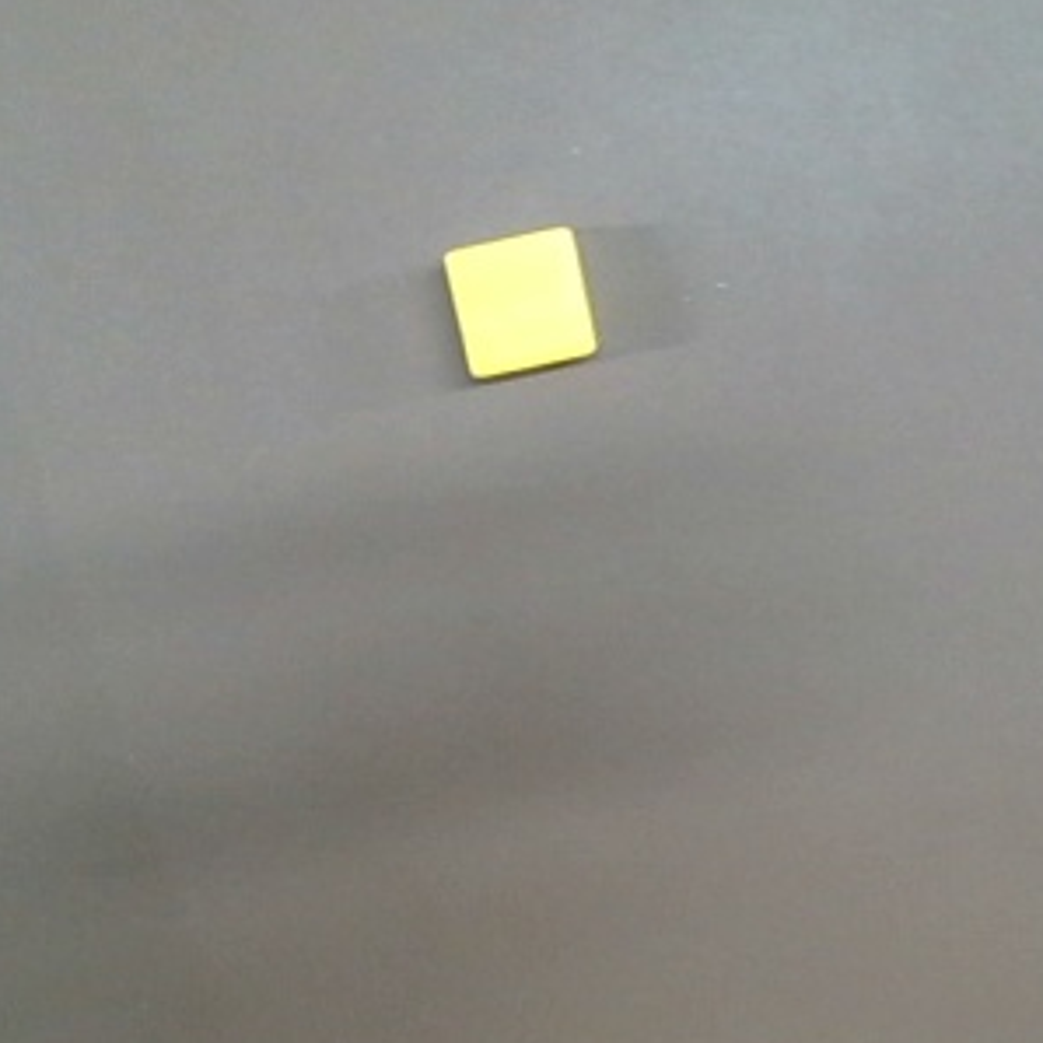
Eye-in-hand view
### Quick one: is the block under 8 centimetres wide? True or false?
True

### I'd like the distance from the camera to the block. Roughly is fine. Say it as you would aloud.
Fifty-four centimetres

